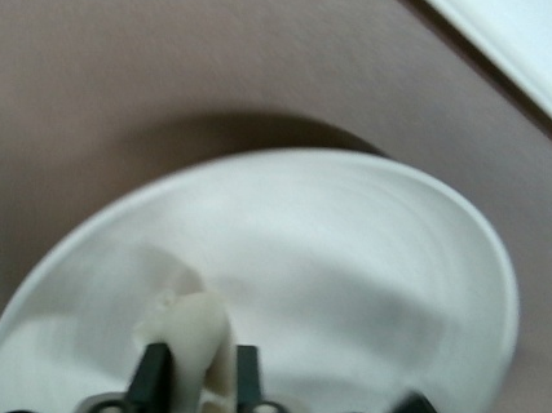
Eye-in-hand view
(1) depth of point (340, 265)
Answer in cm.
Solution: 20.7 cm
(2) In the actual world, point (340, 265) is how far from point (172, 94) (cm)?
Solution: 9.8 cm
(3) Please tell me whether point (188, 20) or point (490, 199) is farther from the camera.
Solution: point (490, 199)
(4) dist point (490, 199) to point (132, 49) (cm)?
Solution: 15.3 cm
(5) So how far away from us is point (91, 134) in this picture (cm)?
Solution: 15.6 cm
